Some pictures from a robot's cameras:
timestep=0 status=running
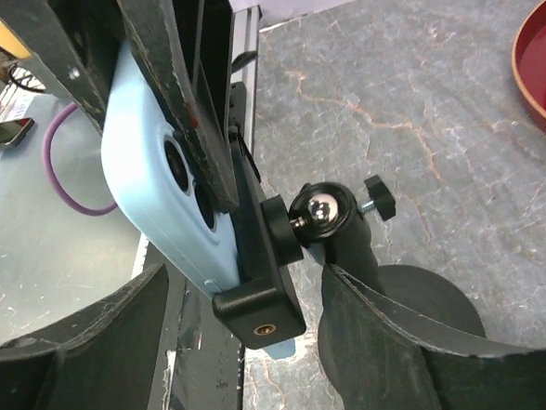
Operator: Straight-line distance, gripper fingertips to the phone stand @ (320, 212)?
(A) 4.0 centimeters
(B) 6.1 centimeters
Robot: A
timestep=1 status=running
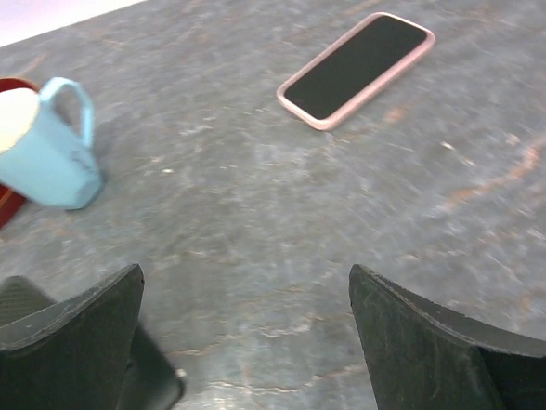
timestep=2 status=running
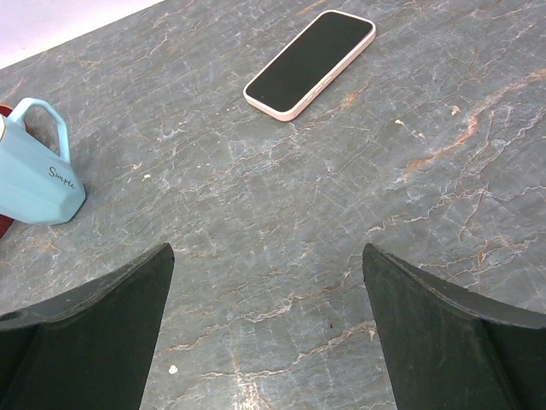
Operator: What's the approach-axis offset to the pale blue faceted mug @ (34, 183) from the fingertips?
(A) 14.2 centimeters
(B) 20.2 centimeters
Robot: A
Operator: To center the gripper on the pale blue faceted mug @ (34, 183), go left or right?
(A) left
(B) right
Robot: A
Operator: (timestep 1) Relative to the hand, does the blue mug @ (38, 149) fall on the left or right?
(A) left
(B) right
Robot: A
